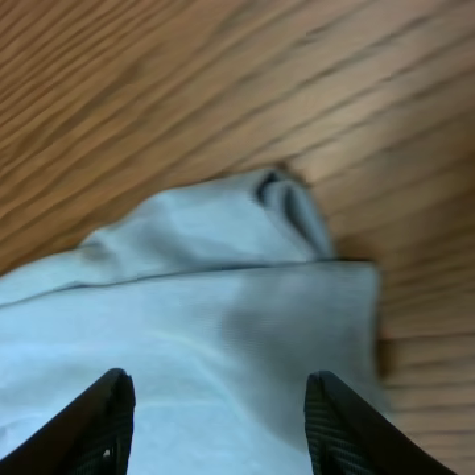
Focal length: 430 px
Input: Q: lateral offset of the cloth at x=205, y=297 from the end effector's fingertips. Give it in mm. Digits only. Positive means right.
Output: -5
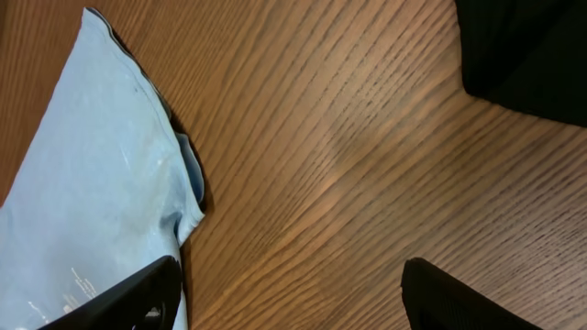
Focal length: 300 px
Input: Q: lateral offset of the blue cloth at x=101, y=203 from the end effector's fingertips. Give it in mm. Digits only. Count right as positive.
Output: -207
